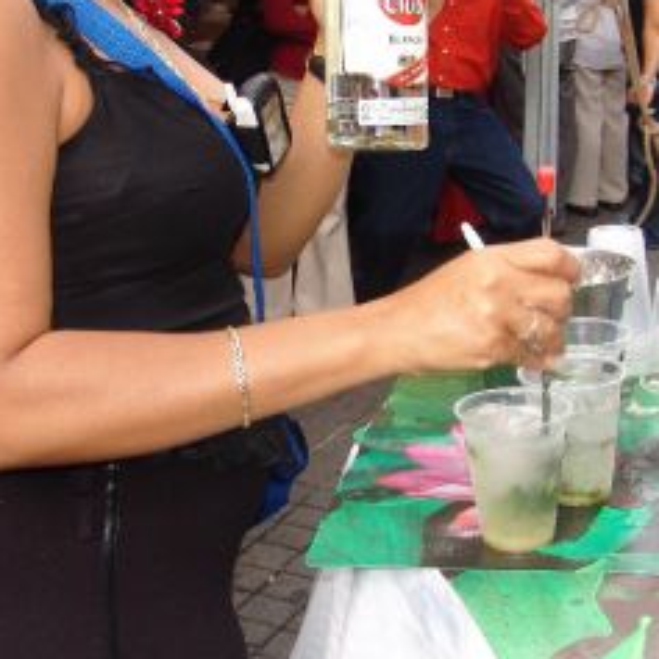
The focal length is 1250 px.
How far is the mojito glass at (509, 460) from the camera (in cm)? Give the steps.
Edges: (501, 388), (533, 551)
Real span ≈ 19.4 cm
Span in pixels = √((533 − 501)² + (551 − 388)²) = 166 px
Depth = focal length × real span ÷ span in pixels = 1250 × 19.4 ÷ 166 = 146.1 cm
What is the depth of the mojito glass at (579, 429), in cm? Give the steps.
Edges: (562, 355), (608, 499)
Real span ≈ 19.0 cm
Span in pixels = √((608 − 562)² + (499 − 355)²) = 151 px
Depth = focal length × real span ÷ span in pixels = 1250 × 19.0 ÷ 151 = 157.3 cm
